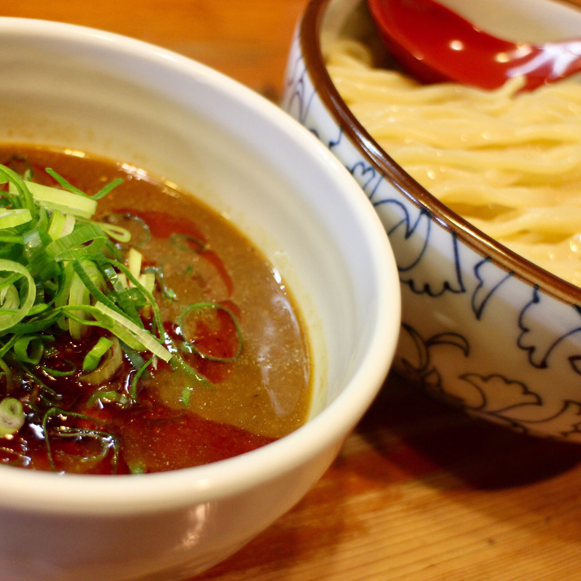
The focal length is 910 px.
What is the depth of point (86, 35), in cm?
28.5
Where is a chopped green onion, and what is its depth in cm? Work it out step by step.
Location: (96, 354)
Edge pixels: (83, 371), (108, 338)
Size in pixels = sqrt((108 - 83)^2 + (371 - 338)^2) = 41 px
True size ≈ 1.1 cm
Distance from the camera = focal length * true size / size in pixels = 910 * 1.1 / 41 = 24.4 cm
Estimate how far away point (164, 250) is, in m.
0.29
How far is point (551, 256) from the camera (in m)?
0.29
